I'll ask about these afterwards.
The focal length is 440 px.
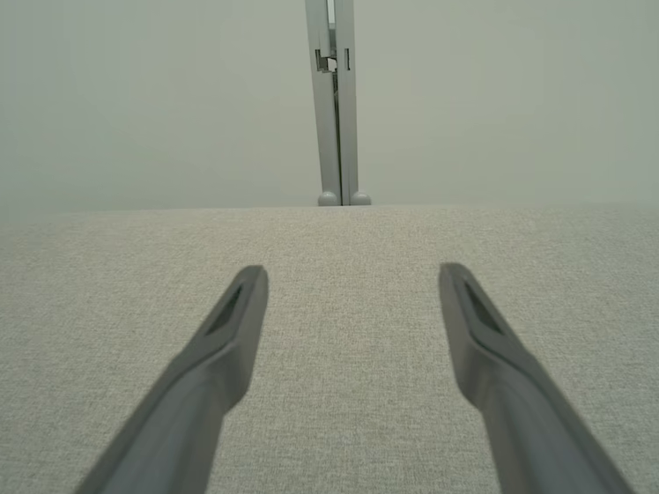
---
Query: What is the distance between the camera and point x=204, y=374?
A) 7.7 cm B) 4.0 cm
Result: A
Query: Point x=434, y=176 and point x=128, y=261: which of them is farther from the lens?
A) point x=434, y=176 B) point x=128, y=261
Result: A
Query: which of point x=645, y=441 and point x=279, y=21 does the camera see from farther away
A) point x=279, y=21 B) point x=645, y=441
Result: A
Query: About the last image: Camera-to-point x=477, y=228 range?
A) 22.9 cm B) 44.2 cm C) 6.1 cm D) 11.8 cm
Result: B
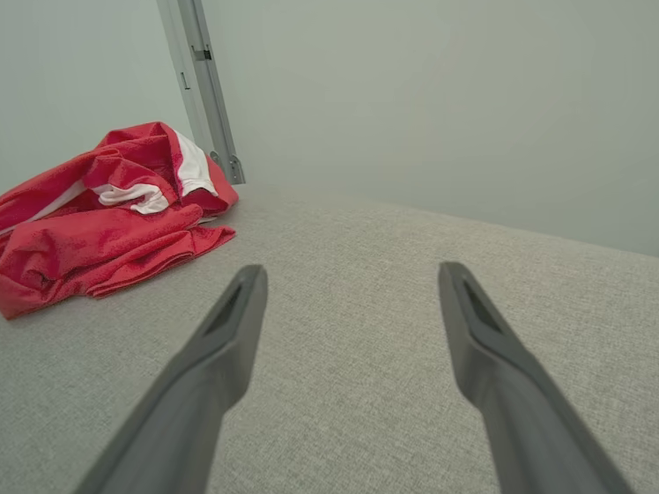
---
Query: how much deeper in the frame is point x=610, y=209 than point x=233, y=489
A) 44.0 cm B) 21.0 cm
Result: A
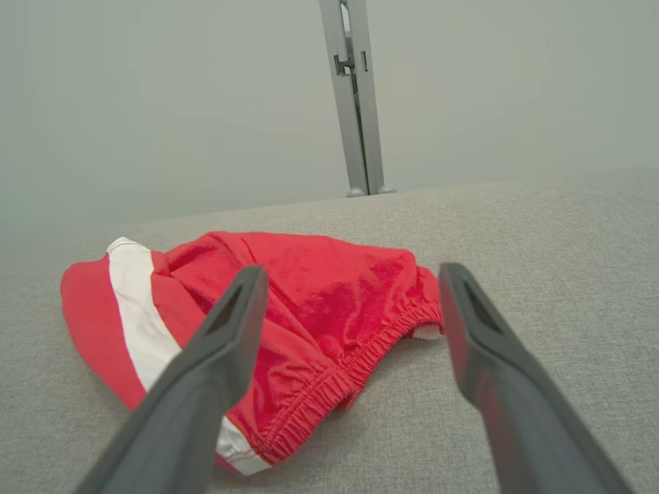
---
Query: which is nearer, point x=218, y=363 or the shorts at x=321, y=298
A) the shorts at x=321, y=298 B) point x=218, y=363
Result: B
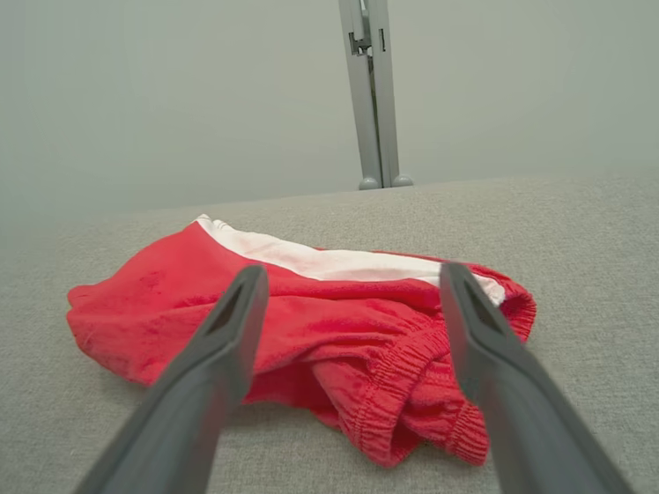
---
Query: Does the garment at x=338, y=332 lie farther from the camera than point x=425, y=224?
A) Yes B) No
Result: B
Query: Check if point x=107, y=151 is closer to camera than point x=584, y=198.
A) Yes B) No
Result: B
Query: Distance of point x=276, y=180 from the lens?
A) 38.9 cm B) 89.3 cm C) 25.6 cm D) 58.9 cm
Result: B
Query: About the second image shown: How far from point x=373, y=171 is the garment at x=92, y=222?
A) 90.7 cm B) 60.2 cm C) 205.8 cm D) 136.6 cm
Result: B
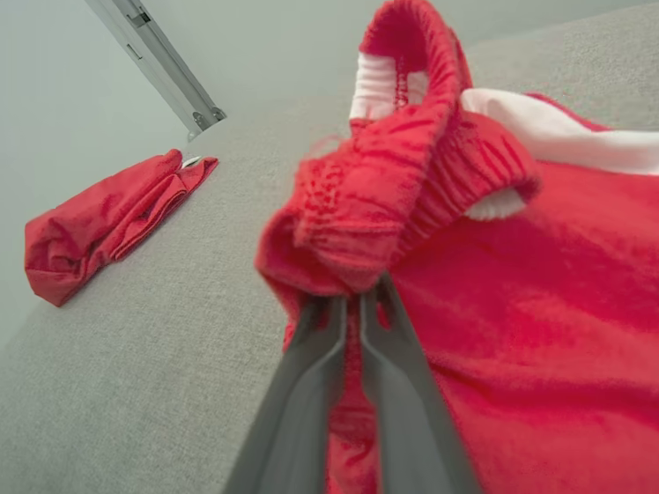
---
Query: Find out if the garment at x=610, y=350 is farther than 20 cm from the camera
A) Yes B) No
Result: B
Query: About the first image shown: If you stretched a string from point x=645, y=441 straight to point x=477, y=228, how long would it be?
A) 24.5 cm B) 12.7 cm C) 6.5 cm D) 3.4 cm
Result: A
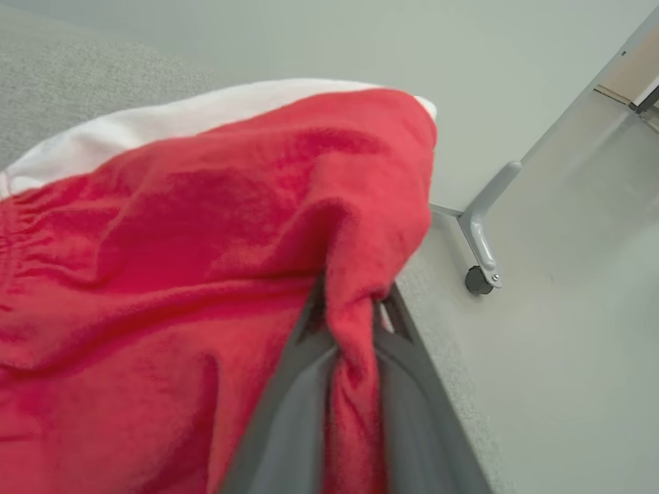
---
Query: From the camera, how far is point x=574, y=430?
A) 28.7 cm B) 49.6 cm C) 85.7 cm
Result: C
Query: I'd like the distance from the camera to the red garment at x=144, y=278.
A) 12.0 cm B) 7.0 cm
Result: A
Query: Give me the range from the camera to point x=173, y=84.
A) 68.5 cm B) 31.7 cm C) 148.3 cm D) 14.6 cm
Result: B
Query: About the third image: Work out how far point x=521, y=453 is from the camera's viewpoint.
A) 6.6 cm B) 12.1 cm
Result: A
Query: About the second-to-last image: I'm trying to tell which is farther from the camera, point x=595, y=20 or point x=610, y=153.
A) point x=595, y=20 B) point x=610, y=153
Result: A
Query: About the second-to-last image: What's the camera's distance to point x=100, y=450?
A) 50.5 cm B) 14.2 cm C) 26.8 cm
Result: C
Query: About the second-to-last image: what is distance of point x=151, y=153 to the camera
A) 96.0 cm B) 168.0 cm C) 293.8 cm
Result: A
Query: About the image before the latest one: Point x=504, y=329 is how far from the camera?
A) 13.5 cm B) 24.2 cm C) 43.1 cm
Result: A
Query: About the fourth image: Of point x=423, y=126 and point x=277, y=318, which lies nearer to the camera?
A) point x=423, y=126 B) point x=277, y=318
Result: B
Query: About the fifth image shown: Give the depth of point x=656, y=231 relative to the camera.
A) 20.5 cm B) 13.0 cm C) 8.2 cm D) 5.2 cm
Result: B
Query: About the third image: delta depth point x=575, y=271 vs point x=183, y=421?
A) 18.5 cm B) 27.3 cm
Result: B
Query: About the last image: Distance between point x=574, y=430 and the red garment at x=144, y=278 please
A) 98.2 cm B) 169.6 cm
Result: A
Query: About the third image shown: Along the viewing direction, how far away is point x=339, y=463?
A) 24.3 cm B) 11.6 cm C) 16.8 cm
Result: A
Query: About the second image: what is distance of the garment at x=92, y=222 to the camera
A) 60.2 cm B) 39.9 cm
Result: B
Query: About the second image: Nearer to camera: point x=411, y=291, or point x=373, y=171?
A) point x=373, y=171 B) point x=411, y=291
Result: B
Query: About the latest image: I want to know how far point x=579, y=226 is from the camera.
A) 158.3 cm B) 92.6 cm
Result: A
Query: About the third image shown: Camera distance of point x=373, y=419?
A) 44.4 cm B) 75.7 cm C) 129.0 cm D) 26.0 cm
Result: D
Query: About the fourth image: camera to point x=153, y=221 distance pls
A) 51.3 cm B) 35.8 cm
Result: A
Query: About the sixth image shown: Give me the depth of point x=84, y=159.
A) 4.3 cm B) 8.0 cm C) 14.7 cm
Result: C
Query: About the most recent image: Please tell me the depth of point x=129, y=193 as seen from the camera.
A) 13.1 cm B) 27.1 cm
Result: A
